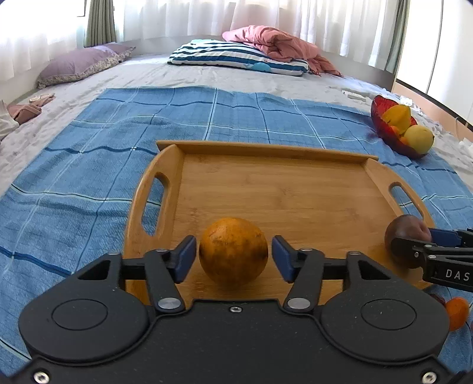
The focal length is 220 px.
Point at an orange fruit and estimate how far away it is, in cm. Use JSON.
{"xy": [233, 245], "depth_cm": 14.0}
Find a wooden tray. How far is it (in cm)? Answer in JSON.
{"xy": [330, 201], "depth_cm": 26.4}
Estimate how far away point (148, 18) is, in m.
1.140
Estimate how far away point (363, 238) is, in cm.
22.0
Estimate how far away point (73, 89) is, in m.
0.645
